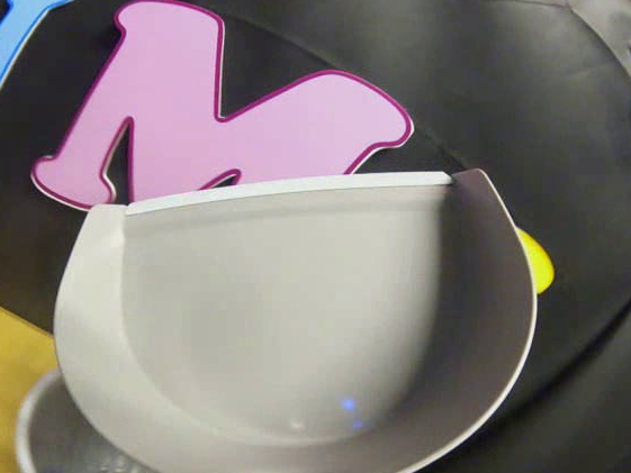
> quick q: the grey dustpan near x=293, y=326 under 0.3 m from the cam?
Yes
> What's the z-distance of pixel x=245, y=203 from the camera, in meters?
Looking through the camera, pixel x=245, y=203 is about 0.176 m away.
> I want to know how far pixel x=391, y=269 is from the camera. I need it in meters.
Seen from the camera, pixel x=391, y=269 lies at a depth of 0.165 m.
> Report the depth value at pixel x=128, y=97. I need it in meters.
The z-distance from the camera to pixel x=128, y=97 is 0.294 m.
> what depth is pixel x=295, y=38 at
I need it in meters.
The z-distance from the camera to pixel x=295, y=38 is 0.296 m.
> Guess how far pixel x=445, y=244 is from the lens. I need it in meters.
From where the picture was taken, pixel x=445, y=244 is about 0.170 m away.
